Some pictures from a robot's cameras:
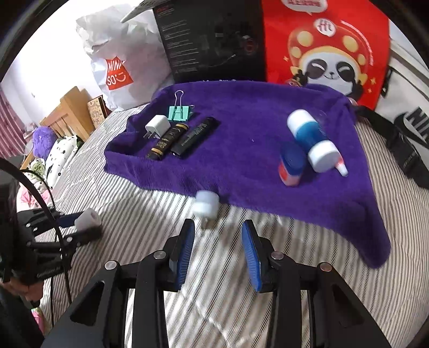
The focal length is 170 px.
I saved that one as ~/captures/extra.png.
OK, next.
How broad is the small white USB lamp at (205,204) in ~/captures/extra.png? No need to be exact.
About 2 centimeters
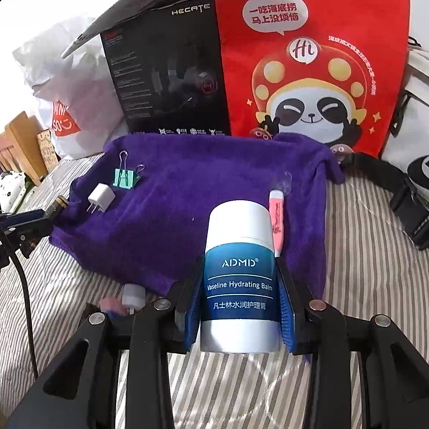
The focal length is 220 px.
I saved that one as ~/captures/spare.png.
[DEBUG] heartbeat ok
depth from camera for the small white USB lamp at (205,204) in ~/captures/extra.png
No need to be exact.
About 14 centimeters
